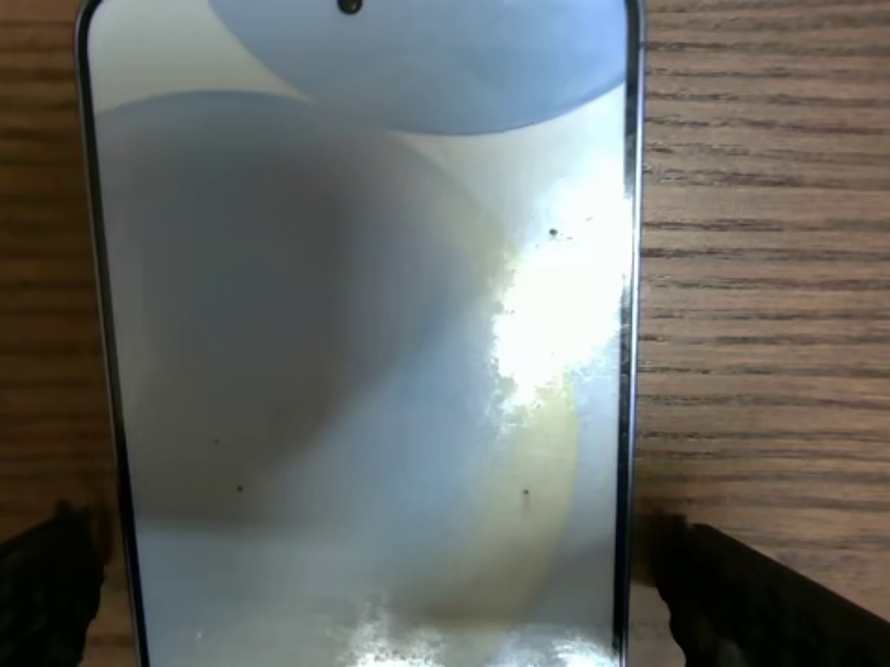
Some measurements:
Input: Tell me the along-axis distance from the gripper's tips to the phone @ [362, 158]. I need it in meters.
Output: The forward offset of the phone @ [362, 158] from the gripper's fingertips along the gripper's pointing direction is 0.010 metres.
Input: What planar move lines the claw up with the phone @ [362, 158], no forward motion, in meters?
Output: To face the phone @ [362, 158] head-on, the hand should translate 0.002 metres to the left and 0.058 metres up.
